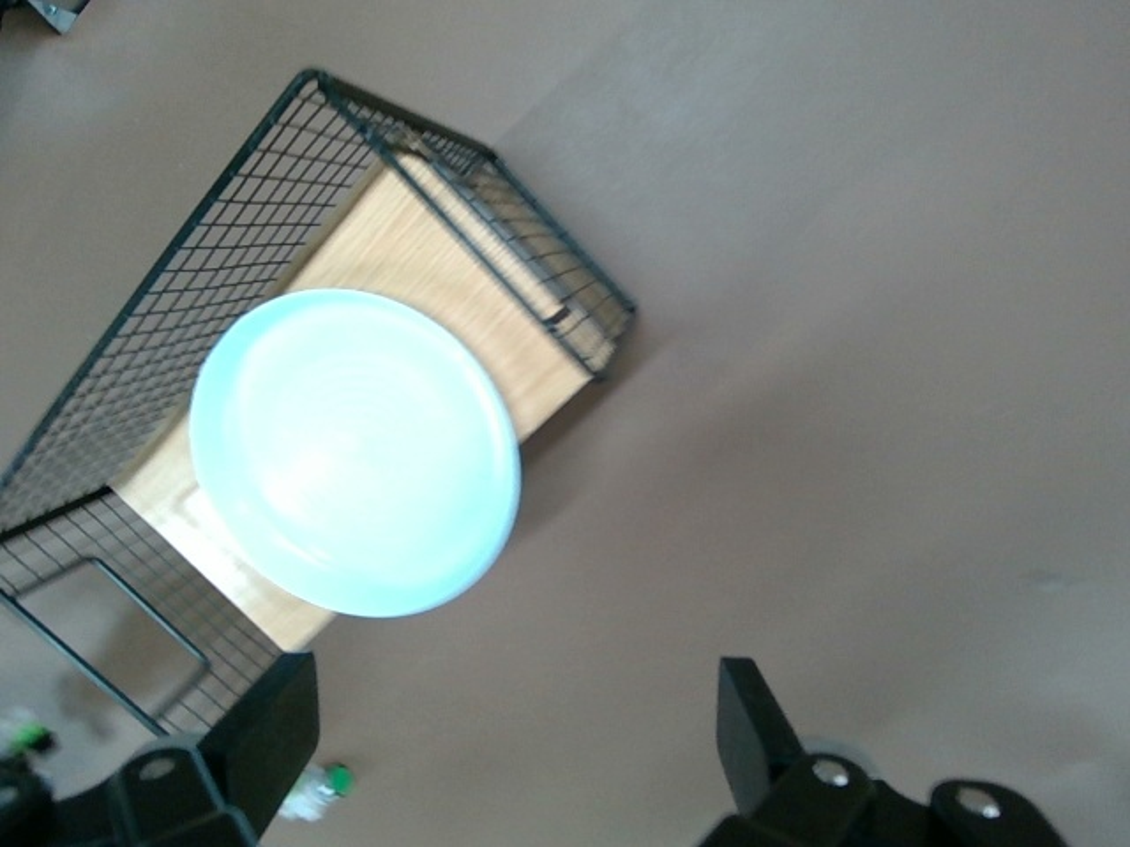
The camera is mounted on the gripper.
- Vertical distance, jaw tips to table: 0.365 m.
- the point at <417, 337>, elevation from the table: 0.171 m.
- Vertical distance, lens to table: 0.502 m.
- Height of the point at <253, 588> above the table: 0.147 m.
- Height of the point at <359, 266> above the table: 0.161 m.
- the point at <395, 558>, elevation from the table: 0.162 m.
